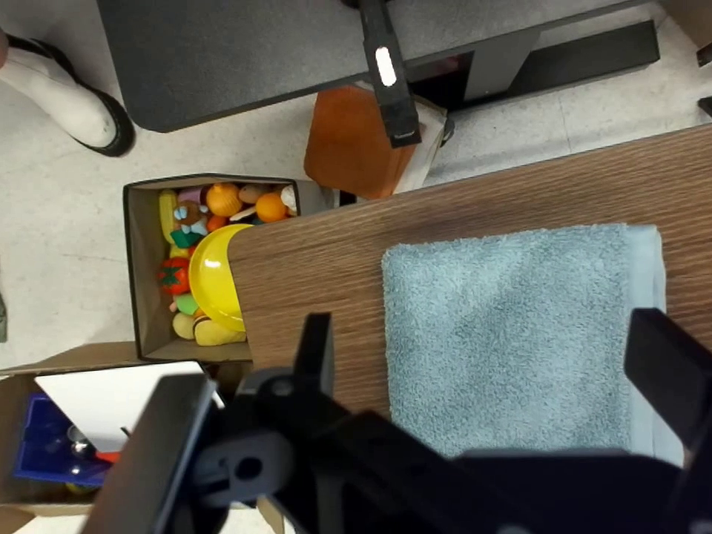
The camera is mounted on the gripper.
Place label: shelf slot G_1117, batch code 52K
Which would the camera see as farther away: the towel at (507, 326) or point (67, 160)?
point (67, 160)
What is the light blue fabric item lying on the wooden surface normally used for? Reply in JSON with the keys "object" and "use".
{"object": "towel", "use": "drying things"}
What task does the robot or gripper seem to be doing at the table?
It seems to be handling a towel laid flat on the table, perhaps to fold it.
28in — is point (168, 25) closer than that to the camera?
yes
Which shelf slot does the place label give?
The label gives shelf slot G_1117.
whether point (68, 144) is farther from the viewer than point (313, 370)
yes
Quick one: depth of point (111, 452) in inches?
41.3
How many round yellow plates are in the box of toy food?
There is one round yellow plate in the box.
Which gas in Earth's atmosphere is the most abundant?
Nitrogen is the most abundant gas in Earth's atmosphere.
